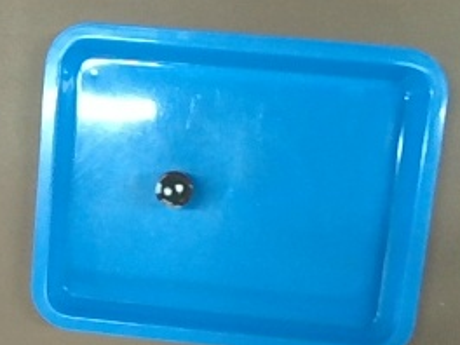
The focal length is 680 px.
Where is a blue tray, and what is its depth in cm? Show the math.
Location: (304, 142)
Edges: (38, 167), (431, 210)
Apparent size = √((431 − 38)² + (210 − 167)²) = 395 px
Real size ≈ 33.5 cm
Depth = focal length × real size / apparent size = 680 × 33.5 / 395 = 57.7 cm
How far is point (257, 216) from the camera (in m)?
0.60
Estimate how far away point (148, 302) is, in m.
0.62
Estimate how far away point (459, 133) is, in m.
0.58
